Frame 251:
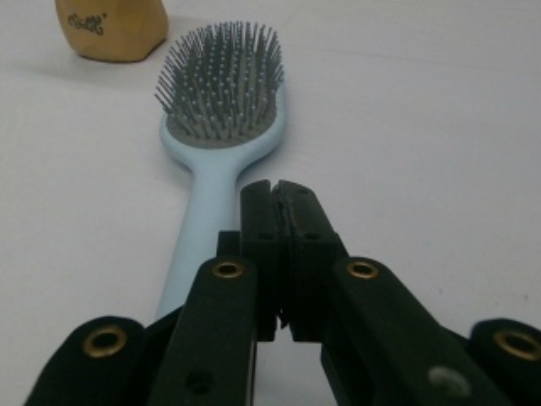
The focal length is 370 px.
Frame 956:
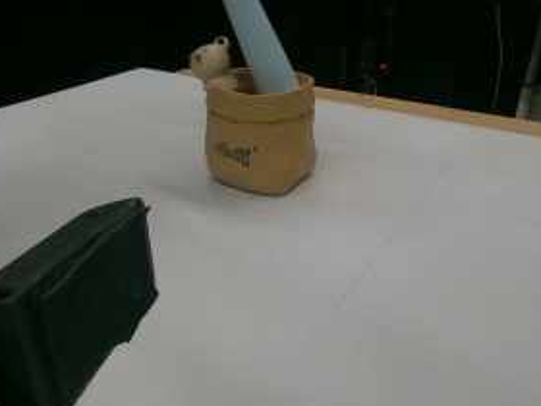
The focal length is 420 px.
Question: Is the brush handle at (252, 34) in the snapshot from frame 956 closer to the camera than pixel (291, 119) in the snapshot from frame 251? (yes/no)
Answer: No

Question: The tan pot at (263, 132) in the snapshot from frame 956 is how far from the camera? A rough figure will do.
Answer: 11 in

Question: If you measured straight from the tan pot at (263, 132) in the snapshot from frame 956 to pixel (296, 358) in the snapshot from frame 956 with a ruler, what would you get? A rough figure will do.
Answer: 6 in

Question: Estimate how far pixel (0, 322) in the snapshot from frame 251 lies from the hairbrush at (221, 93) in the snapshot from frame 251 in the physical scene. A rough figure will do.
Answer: 6 in

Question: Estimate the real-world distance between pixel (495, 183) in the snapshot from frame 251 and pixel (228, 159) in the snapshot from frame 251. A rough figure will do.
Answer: 5 in

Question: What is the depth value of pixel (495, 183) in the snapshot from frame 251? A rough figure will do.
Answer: 7 in

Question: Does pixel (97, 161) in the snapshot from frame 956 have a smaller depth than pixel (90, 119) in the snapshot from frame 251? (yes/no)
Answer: No

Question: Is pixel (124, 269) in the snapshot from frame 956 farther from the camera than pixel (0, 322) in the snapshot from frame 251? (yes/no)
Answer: No

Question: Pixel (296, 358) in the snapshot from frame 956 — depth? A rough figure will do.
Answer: 7 in

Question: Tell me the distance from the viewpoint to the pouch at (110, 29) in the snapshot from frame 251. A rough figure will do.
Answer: 10 in

